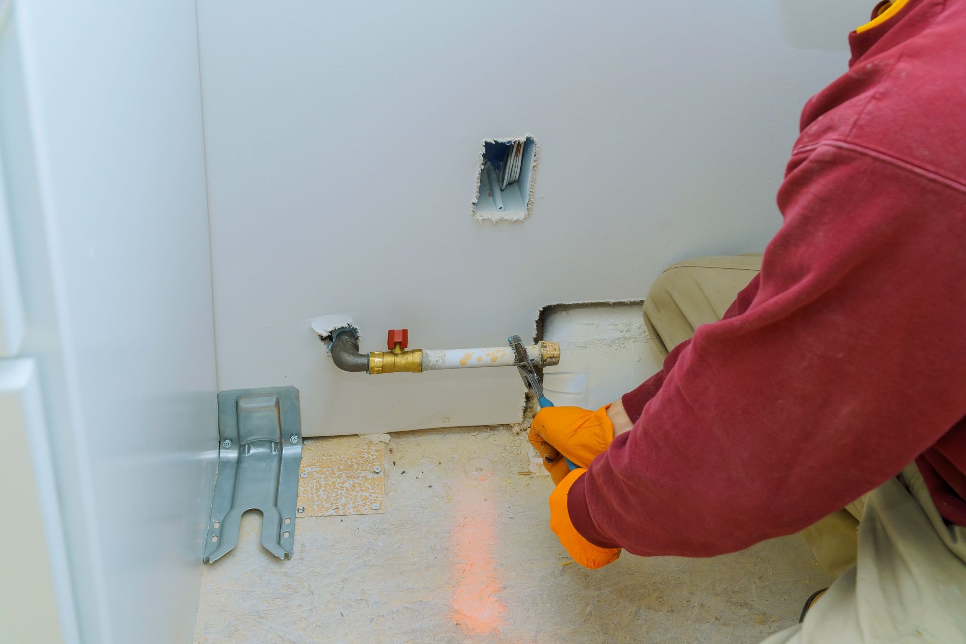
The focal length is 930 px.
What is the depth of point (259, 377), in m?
1.36
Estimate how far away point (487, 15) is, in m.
1.15
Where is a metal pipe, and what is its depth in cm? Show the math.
Location: (428, 357)
Edge pixels: (329, 351), (559, 357)
Apparent size = sqrt((559 - 329)**2 + (357 - 351)**2) = 230 px
True size ~ 32.8 cm
Distance = focal length * true size / apparent size = 930 * 32.8 / 230 = 132.6 cm
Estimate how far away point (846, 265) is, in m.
0.76
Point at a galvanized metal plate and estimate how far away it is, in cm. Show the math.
Location: (257, 467)
Edge pixels: (234, 547), (265, 388)
Apparent size = sqrt((265 - 234)**2 + (547 - 388)**2) = 162 px
True size ~ 23.9 cm
Distance = focal length * true size / apparent size = 930 * 23.9 / 162 = 137.2 cm
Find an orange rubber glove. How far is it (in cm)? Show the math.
Location: (571, 532)
Edge pixels: (561, 459), (595, 567)
Apparent size = sqrt((595 - 561)**2 + (567 - 459)**2) = 113 px
True size ~ 13.7 cm
Distance = focal length * true size / apparent size = 930 * 13.7 / 113 = 112.8 cm
